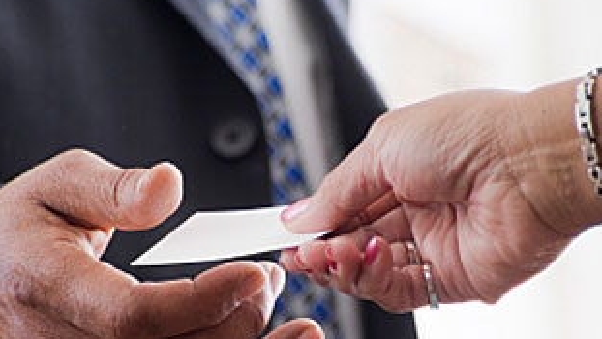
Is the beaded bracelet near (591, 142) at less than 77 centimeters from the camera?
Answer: Yes
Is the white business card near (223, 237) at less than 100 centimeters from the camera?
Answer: Yes
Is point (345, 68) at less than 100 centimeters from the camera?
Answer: Yes
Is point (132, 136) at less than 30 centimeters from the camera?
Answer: No
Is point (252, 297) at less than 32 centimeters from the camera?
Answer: No
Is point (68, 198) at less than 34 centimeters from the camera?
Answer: No
